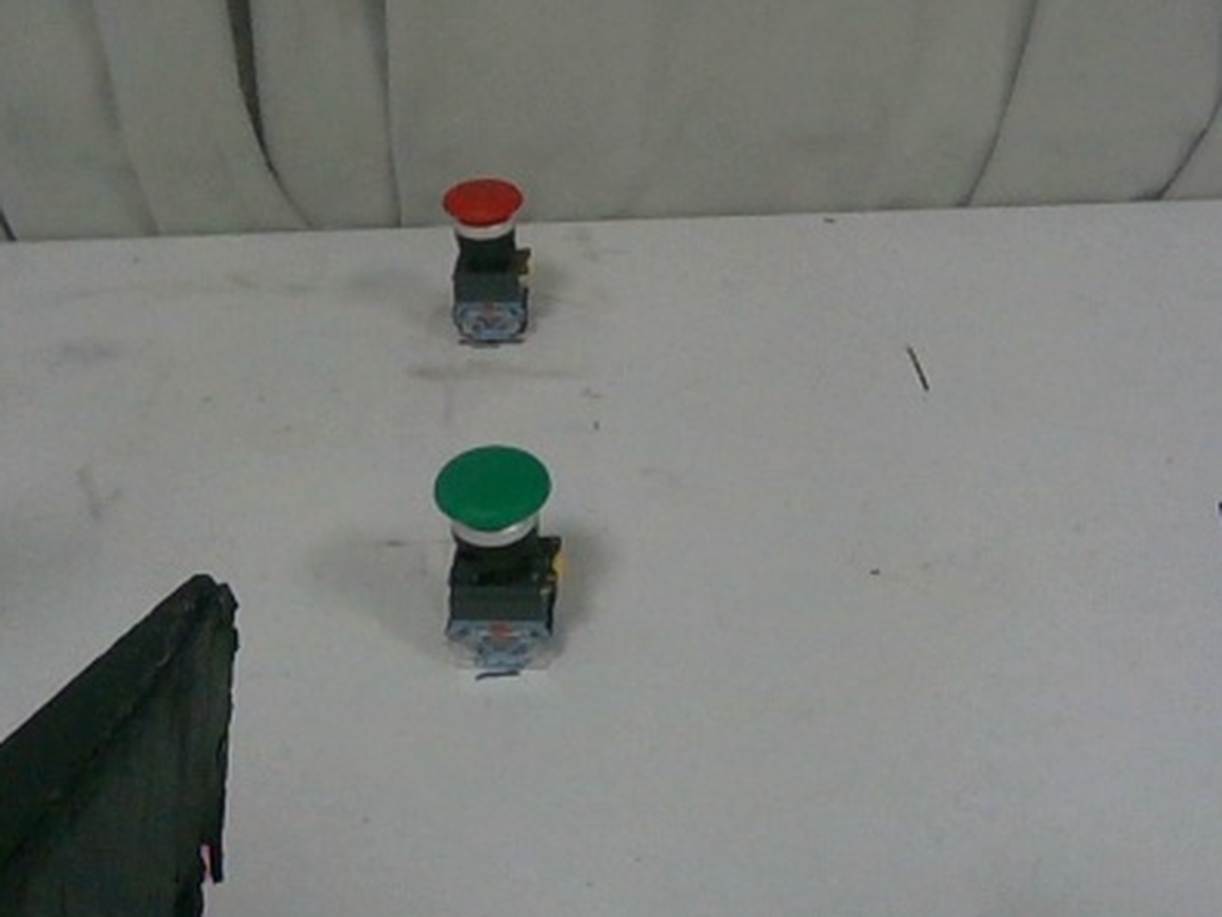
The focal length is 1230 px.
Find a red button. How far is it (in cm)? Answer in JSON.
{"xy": [486, 199], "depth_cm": 58.6}
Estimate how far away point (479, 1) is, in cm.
62.8
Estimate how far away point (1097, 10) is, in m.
0.649
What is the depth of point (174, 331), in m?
0.635
